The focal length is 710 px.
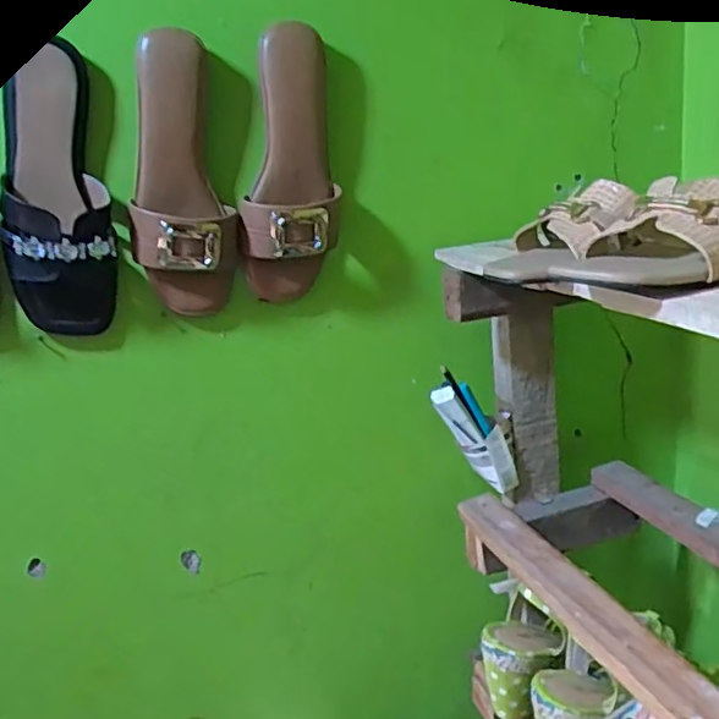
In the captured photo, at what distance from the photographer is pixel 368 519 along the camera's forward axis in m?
0.823

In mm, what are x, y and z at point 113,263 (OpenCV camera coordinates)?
(-233, -91, 670)

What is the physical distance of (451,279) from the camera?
27.01 inches

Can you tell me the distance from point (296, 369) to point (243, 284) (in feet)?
0.382

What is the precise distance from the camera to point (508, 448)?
2.513 feet

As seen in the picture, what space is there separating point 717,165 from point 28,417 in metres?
0.785

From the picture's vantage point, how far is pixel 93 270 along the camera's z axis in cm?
66.5

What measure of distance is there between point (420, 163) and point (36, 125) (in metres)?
0.371

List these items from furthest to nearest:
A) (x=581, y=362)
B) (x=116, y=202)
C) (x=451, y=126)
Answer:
(x=581, y=362) > (x=451, y=126) > (x=116, y=202)

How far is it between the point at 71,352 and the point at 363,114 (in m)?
0.380

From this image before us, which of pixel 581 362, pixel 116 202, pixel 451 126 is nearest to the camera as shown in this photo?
pixel 116 202

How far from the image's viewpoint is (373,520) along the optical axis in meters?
0.825

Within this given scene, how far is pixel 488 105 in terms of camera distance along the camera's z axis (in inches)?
29.61

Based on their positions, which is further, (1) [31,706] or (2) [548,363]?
(1) [31,706]

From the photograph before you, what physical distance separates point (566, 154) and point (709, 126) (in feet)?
0.516

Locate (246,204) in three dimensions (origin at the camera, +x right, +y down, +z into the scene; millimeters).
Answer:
(-107, -147, 672)

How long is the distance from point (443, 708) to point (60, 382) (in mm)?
636

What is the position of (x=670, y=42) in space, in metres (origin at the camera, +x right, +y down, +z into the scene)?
(0.349, -0.356, 0.794)

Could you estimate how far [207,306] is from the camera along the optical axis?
2.358 feet

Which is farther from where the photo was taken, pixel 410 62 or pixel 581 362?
pixel 581 362

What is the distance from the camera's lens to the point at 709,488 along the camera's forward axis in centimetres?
88.6

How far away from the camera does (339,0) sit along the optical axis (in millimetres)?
683

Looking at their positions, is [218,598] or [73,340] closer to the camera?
[73,340]
